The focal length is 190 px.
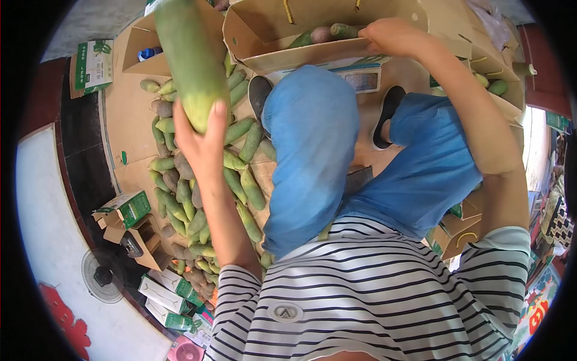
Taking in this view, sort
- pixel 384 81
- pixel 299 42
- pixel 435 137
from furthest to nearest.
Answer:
pixel 384 81 → pixel 299 42 → pixel 435 137

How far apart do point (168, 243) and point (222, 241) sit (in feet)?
3.541

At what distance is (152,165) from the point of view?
2.392 feet

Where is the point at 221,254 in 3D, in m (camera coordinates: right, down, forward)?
(-0.137, 0.138, 0.287)

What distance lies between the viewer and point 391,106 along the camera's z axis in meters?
0.514

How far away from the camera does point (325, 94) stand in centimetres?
18.6

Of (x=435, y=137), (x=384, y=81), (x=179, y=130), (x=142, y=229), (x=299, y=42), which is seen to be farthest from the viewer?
(x=142, y=229)

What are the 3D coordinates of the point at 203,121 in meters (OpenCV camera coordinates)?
(-0.109, -0.063, 0.185)

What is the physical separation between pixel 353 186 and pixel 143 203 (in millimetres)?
1186

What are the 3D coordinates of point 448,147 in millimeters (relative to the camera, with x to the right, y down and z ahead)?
(239, -47, 222)

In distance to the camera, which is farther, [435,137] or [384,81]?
[384,81]

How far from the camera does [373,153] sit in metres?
0.657

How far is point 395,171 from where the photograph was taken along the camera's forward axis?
13.57 inches

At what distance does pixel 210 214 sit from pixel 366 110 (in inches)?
23.68

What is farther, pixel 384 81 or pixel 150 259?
pixel 150 259

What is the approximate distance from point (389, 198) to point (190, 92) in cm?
37.8

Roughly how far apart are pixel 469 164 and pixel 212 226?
41.7 cm

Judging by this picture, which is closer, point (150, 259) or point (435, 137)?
point (435, 137)

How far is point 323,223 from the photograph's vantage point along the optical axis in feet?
1.080

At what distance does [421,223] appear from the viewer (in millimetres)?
314

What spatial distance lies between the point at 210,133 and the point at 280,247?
270mm

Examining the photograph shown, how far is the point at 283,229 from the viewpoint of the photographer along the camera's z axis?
1.079 feet

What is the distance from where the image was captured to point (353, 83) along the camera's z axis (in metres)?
0.523
